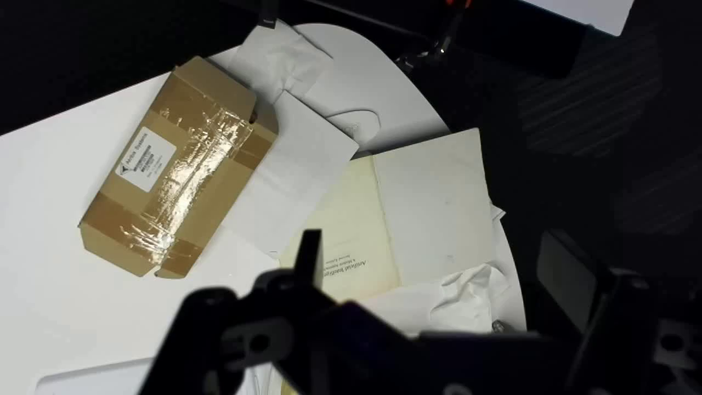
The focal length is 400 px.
how far away is the spot at pixel (624, 184) from the camera in this shot
[centimetres] Answer in JSON.
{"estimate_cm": 172}

How far into the scene is the spot at pixel (586, 93), counting from the camera, in centimetres? Answer in JSON.
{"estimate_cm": 158}

In terms of distance from the camera, by what margin does the spot at pixel (444, 328) exceed the spot at pixel (562, 264), in centimetres? Answer in JSON.
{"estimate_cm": 64}

what is distance of the spot at pixel (402, 232) to the camera
[centimetres] Answer in JSON.
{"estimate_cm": 67}

Identify whichever of the spot at pixel (44, 45) and the spot at pixel (233, 80) lies farther from the camera. Answer in JSON.
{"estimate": "spot at pixel (44, 45)"}

Please give distance of the spot at pixel (624, 184) from the spot at pixel (402, 232). [centimetres] Answer in JSON.
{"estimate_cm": 151}

